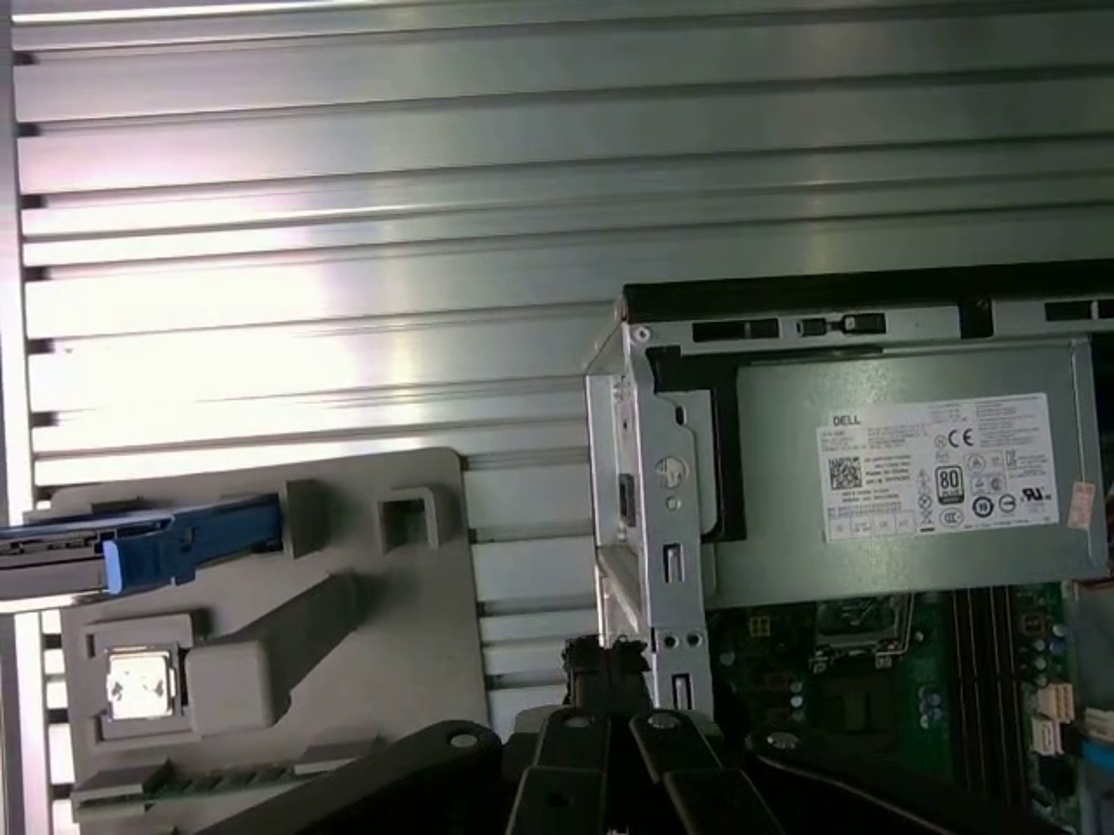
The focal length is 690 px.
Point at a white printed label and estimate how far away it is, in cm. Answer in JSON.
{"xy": [940, 472], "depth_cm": 22.0}
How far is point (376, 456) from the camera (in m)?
0.37
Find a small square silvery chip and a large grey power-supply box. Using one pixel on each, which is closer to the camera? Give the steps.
Small square silvery chip: pixel (138, 684), depth: about 34.4 cm
Large grey power-supply box: pixel (784, 557), depth: about 21.8 cm
Depths: 21.8 < 34.4
Answer: large grey power-supply box
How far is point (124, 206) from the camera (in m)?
0.37
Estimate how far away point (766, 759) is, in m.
0.10
